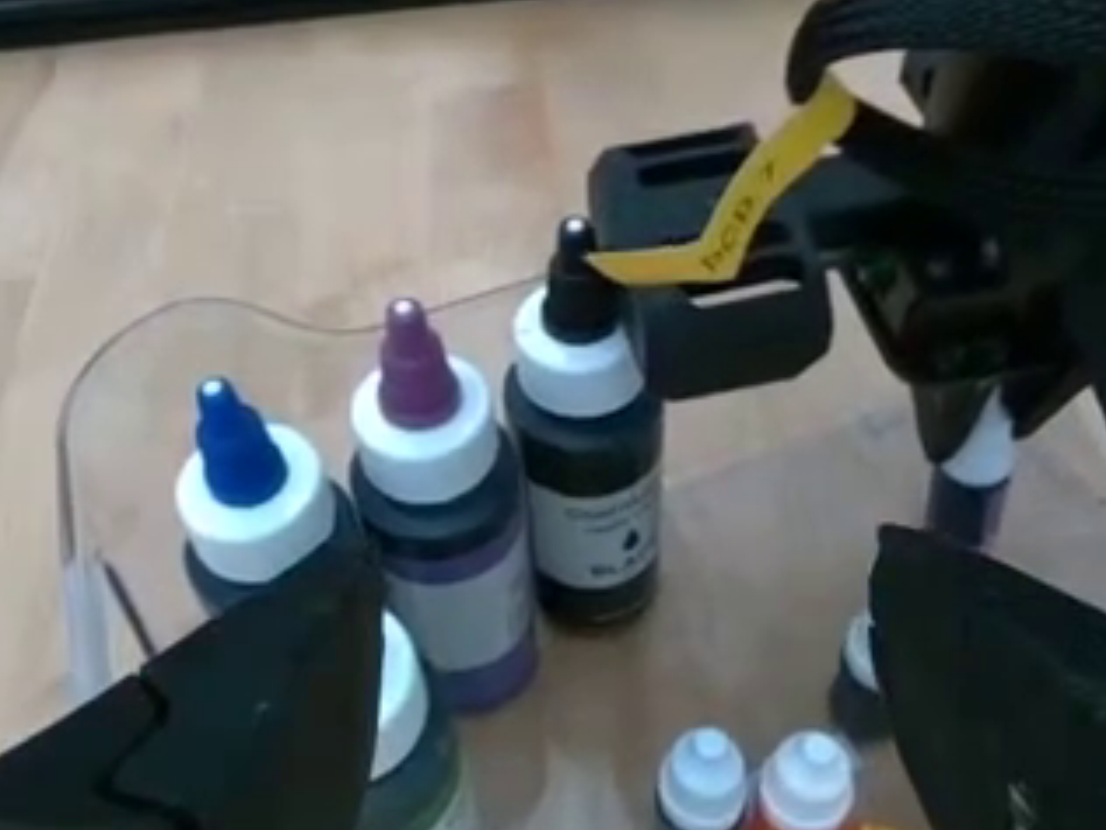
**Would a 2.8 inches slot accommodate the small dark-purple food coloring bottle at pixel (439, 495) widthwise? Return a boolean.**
True

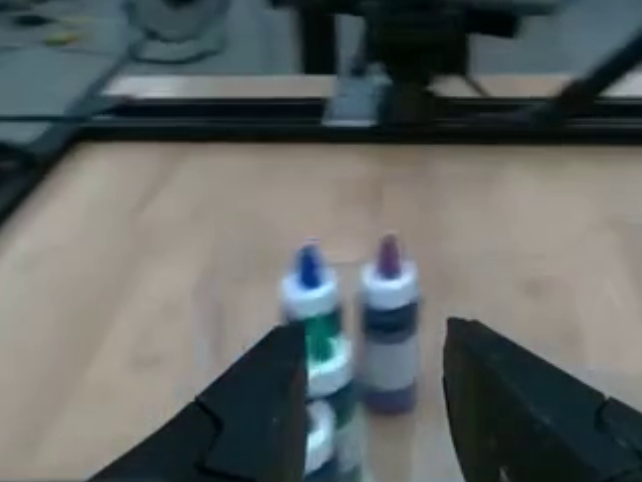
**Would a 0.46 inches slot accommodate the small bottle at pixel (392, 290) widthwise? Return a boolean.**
False

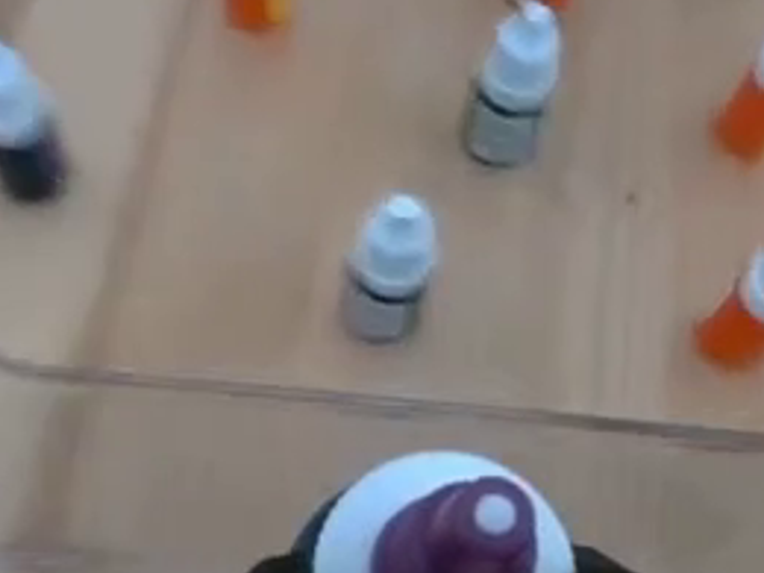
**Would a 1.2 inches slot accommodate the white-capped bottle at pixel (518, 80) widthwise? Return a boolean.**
True

